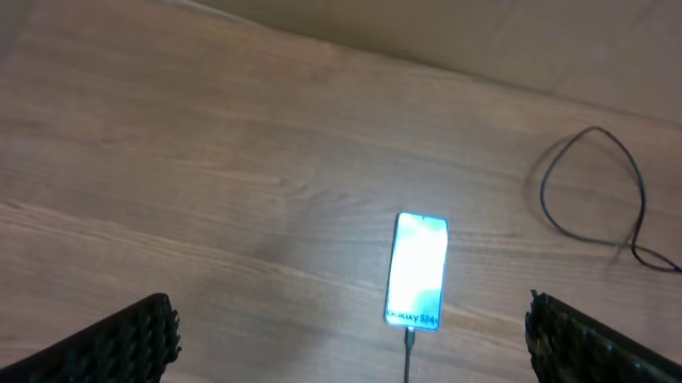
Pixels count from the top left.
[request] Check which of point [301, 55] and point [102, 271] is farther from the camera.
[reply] point [301, 55]
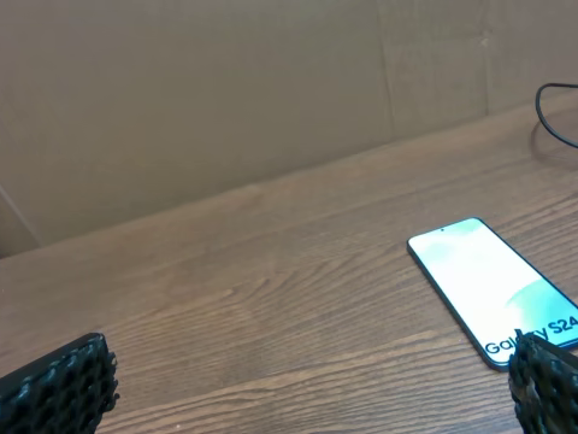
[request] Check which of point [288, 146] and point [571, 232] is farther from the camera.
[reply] point [288, 146]
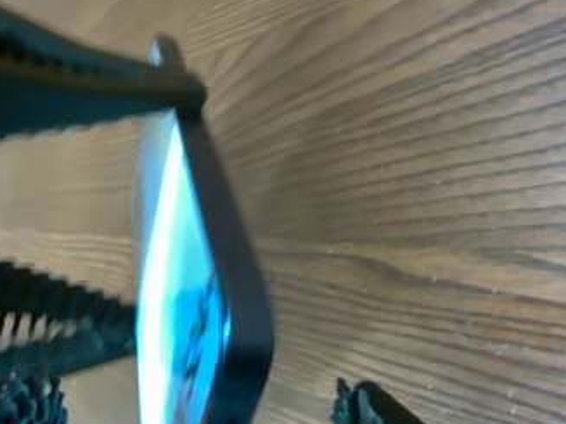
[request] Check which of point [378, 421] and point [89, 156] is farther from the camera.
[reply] point [89, 156]
